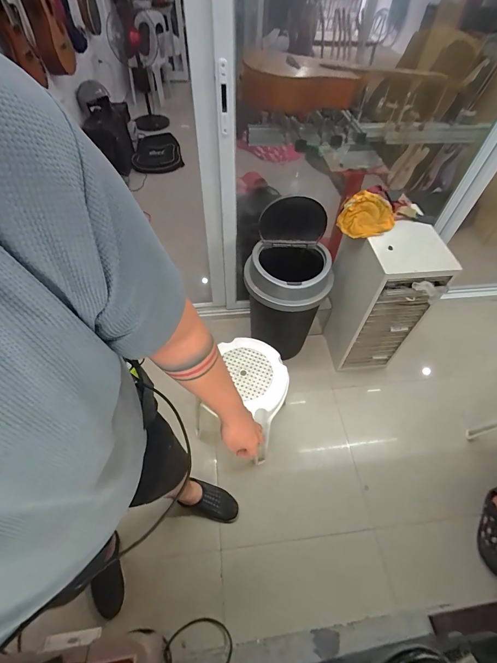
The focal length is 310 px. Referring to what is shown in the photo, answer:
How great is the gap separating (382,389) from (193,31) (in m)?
1.55

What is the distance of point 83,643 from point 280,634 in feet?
2.06

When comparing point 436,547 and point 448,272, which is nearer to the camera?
point 448,272

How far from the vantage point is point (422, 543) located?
118.2cm

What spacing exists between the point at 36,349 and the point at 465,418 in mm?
1728

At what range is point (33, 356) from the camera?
174mm

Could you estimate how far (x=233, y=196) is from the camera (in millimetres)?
1218

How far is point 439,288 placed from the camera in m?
1.11

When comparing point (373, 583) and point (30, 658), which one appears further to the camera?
point (373, 583)

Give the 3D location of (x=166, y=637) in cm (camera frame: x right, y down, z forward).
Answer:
(-26.8, 100.4, 100.1)

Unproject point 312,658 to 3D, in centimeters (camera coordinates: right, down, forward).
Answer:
(20.1, 103.5, 96.5)

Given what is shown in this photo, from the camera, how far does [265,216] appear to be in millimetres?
1351

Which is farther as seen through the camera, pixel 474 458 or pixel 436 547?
pixel 474 458

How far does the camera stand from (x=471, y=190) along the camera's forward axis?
142.0cm

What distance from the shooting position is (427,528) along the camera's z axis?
121.5 centimetres

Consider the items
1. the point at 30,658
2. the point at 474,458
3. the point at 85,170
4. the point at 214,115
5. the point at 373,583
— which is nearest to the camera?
the point at 85,170

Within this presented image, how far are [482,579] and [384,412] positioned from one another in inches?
25.66

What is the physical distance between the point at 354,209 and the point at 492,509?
129.4cm

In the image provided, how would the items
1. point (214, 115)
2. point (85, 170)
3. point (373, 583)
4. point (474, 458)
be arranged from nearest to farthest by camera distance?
point (85, 170), point (214, 115), point (373, 583), point (474, 458)

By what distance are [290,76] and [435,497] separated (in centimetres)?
183.6

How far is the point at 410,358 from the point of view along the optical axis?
2047 millimetres

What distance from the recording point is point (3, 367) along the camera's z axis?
0.542 ft

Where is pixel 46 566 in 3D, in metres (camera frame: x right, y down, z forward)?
(-0.196, 0.228, 0.296)
